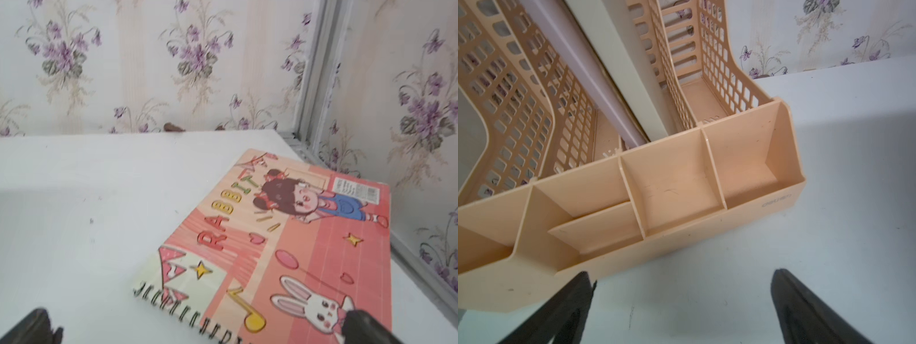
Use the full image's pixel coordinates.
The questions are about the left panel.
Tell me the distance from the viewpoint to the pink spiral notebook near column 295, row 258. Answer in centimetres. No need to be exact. Roughly 29 cm from the viewpoint.
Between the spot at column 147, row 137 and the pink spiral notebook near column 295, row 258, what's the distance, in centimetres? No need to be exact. That's roughly 31 cm.
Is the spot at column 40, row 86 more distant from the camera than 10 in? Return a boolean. True
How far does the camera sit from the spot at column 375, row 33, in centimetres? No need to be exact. Its depth is about 45 cm.
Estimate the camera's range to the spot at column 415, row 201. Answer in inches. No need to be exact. Estimated at 16 in.
